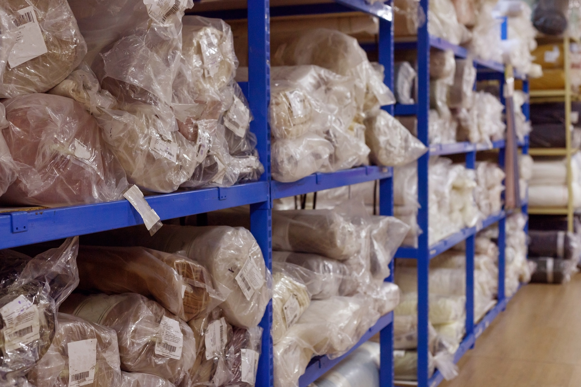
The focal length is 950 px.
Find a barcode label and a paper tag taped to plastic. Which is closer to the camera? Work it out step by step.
Barcode label: pixel (170, 339), depth: about 321.2 cm
Paper tag taped to plastic: pixel (27, 38), depth: about 273.3 cm
Compare the depths: 273.3 < 321.2
Closer to the camera: paper tag taped to plastic
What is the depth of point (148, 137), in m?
3.064
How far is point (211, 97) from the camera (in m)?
3.438
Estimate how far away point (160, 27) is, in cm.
312.0
